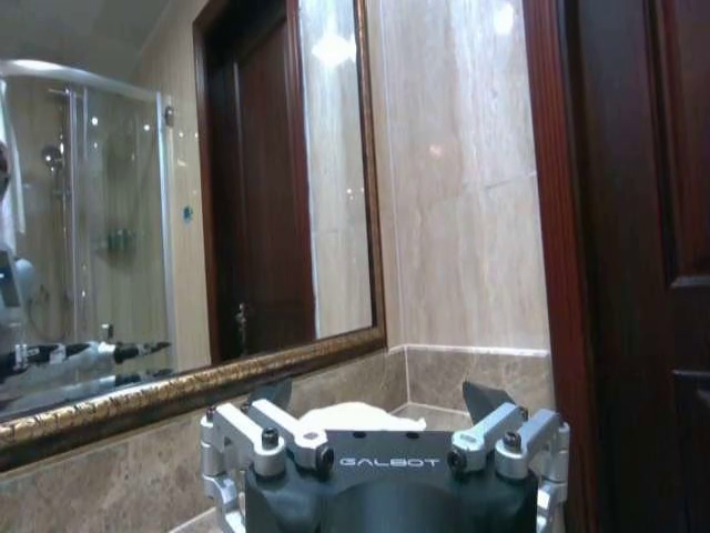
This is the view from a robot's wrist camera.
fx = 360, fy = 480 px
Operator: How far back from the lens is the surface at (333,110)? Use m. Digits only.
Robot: 1.21
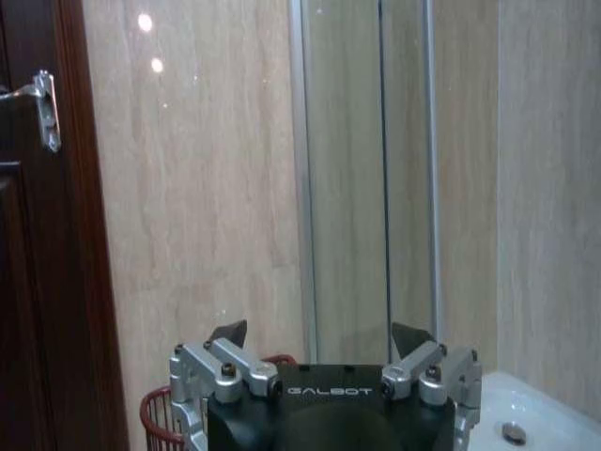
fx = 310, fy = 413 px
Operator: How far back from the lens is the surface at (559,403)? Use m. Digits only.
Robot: 1.05
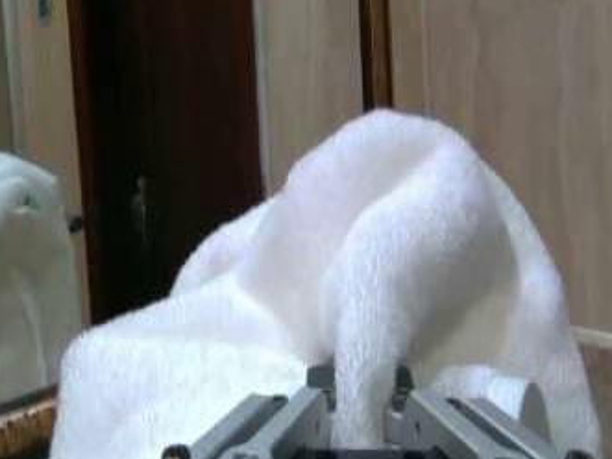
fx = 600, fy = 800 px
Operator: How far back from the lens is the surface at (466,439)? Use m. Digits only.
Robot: 0.15
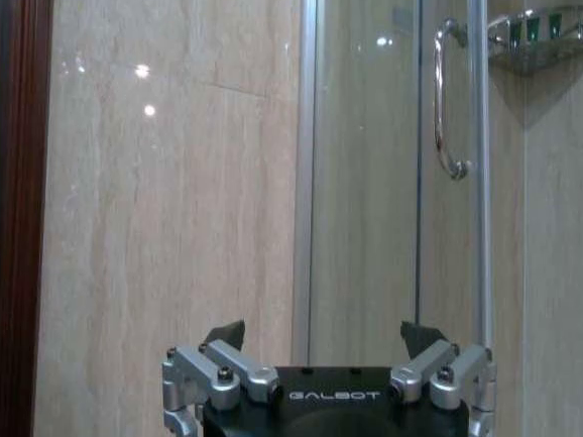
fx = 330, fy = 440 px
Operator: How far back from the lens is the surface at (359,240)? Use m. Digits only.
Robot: 0.57
